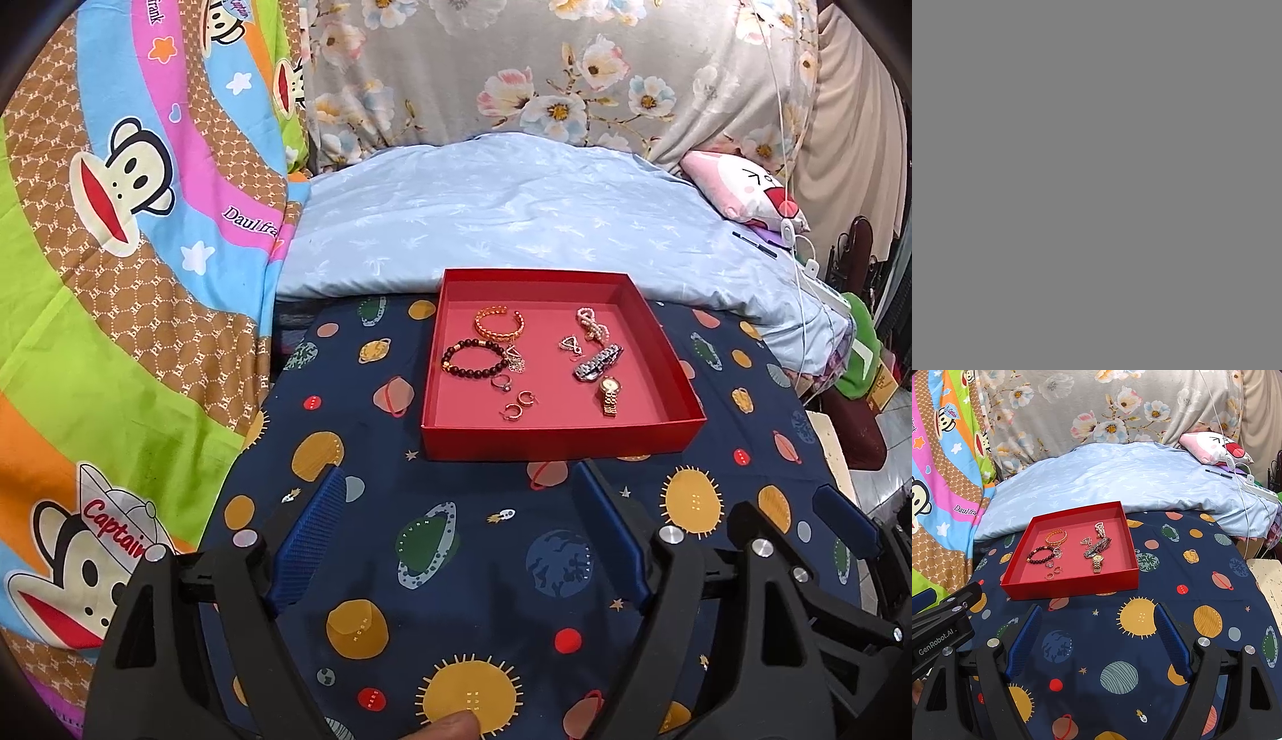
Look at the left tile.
### Where along the depth axis is the pale blue bedding at (501,217), counting from the camera? Give it in inches. Reply in plain English.
Roughly 22.5 inches.

### Where along the depth axis is the gold watch at (609,394), counting from the camera? Give it in inches. Reply in plain English.
Roughly 12.3 inches.

### Where along the depth axis is the red tray at (561,439), counting from the camera? Give it in inches. Reply in plain English.
Roughly 10.2 inches.

### Where along the depth axis is the spot at pixel (306,357), counting from the camera? Give it in inches. Reply in plain English.
Roughly 15.7 inches.

### Where along the depth axis is the spot at pixel (641,230), counting from the camera? Give it in inches. Reply in plain English.
Roughly 22.0 inches.

### Where along the depth axis is the spot at pixel (609,516), counting from the camera? Give it in inches. Reply in plain English.
Roughly 3.3 inches.

### The spot at pixel (385,233) or the spot at pixel (401,417), farther from camera? Reply in plain English.
I'd go with the spot at pixel (385,233).

